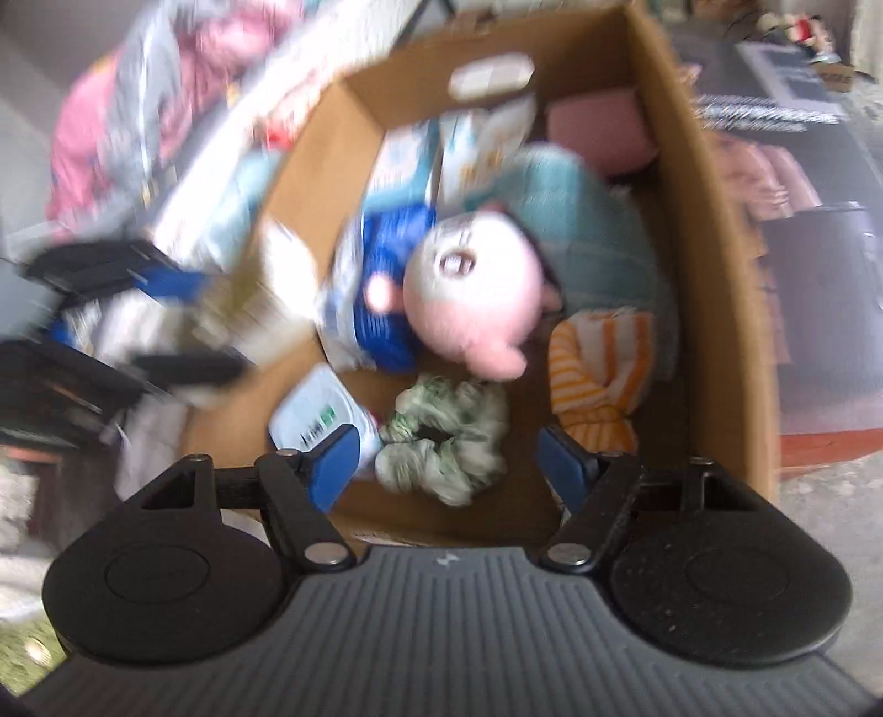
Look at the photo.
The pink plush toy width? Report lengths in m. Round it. 0.08
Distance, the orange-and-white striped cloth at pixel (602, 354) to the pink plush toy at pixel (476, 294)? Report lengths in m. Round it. 0.07
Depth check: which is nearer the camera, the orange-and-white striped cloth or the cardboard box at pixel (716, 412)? cardboard box
